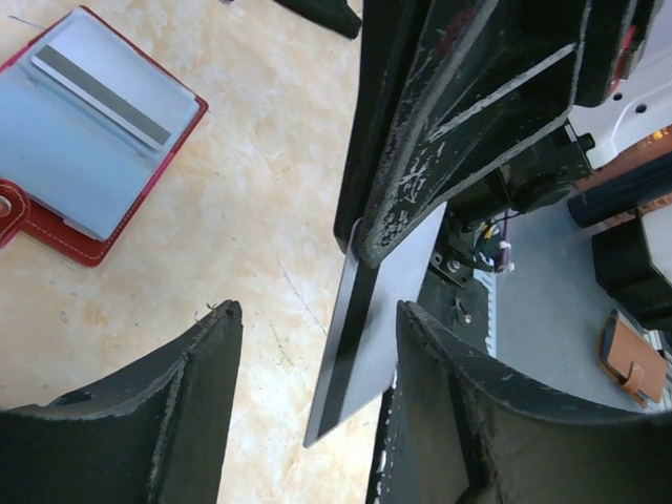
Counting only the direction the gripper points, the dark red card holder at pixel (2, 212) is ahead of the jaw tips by 2.4 inches.
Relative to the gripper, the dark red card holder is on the left.
